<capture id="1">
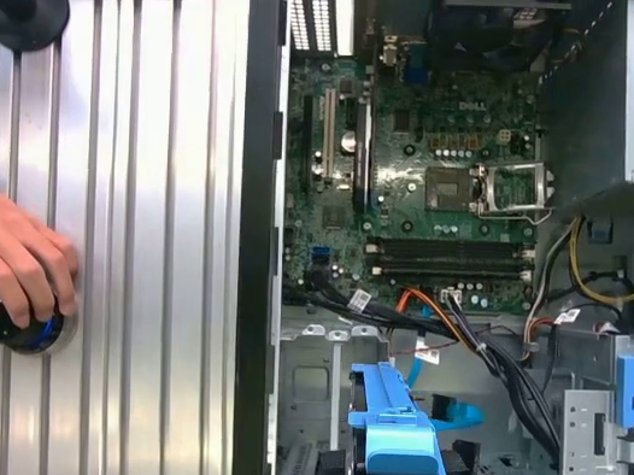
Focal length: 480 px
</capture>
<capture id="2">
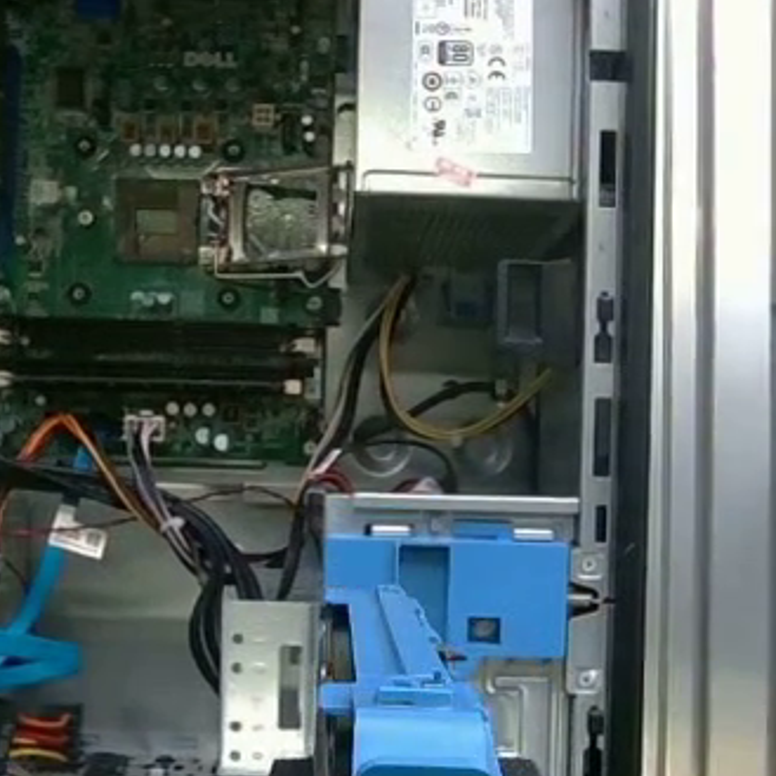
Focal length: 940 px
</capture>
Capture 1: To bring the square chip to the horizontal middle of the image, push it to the left.
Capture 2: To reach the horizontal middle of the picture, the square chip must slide right.
